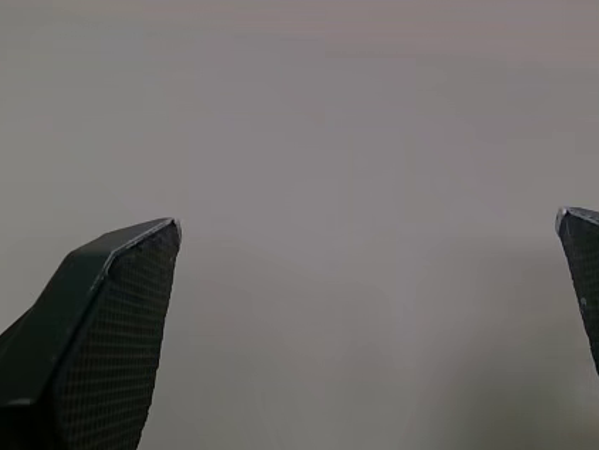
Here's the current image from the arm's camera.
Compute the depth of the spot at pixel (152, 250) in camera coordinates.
87mm
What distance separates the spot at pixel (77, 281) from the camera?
71mm
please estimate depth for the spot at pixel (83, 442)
65mm
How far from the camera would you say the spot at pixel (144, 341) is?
85mm
